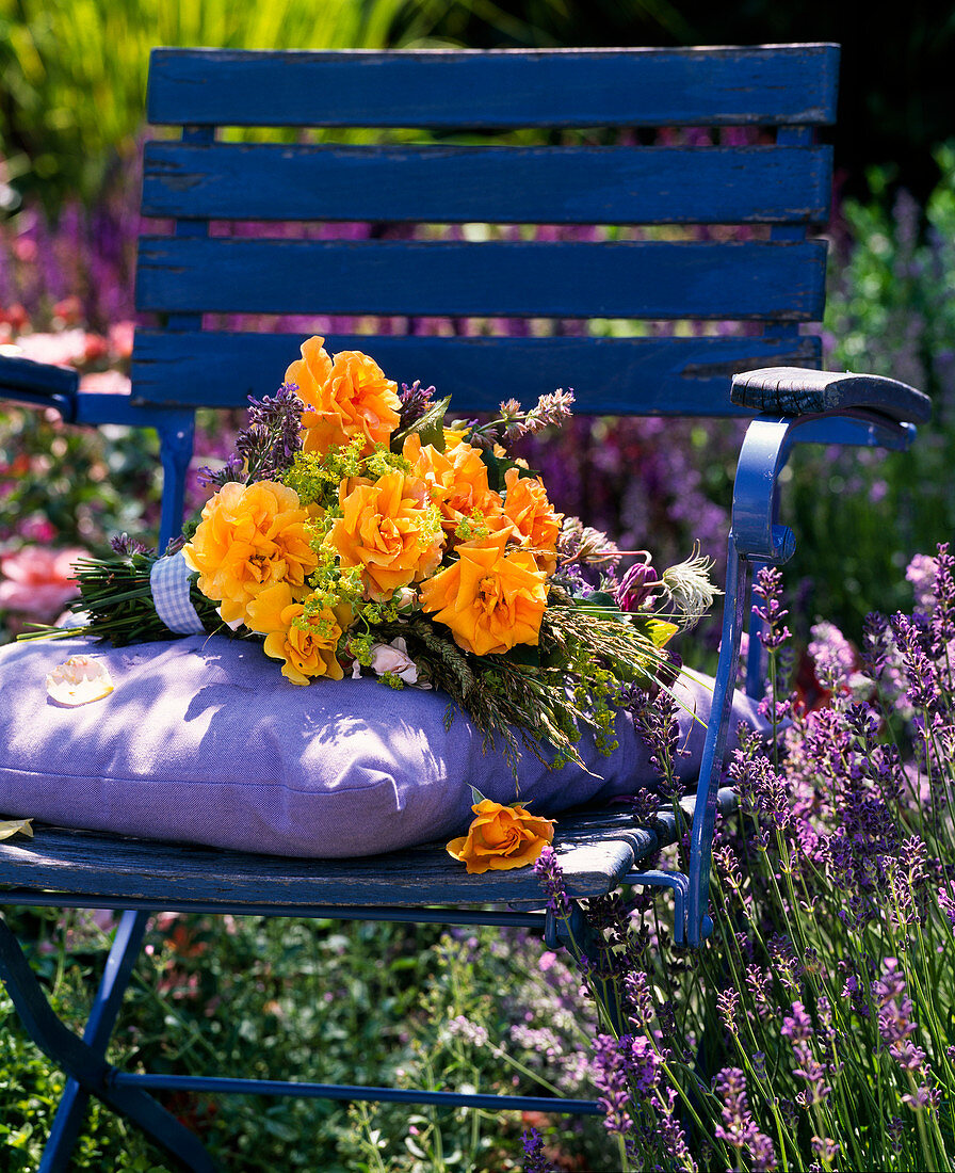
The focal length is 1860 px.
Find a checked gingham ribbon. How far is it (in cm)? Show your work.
Pixel: (174, 595)
Endpoints: (163, 558), (185, 635)
Span in the image = sqrt((185 - 163)**2 + (635 - 558)**2) = 80 px
Actual span ~ 5.1 cm
Distance = focal length * actual span / span in the image = 1860 * 5.1 / 80 = 118.6 cm
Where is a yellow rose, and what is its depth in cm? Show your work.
Pixel: (249, 544)
Endpoints: (211, 598), (291, 489)
Span in the image = sqrt((291 - 211)**2 + (598 - 489)**2) = 135 px
Actual span ~ 7.9 cm
Distance = focal length * actual span / span in the image = 1860 * 7.9 / 135 = 108.8 cm
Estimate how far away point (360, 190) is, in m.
1.50
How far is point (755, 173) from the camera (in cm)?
143.4
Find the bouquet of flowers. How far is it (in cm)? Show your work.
Pixel: (407, 562)
Endpoints: (120, 539), (693, 623)
Span in the image = sqrt((693 - 120)**2 + (623 - 539)**2) = 579 px
Actual span ~ 34.6 cm
Distance = focal length * actual span / span in the image = 1860 * 34.6 / 579 = 111.2 cm
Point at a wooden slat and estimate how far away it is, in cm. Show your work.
Pixel: (495, 86)
Endpoints: (152, 86), (832, 86)
Span in the image = 832 - 152 = 680 px
Actual span ~ 54.2 cm
Distance = focal length * actual span / span in the image = 1860 * 54.2 / 680 = 148.3 cm
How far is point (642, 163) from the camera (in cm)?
145.7
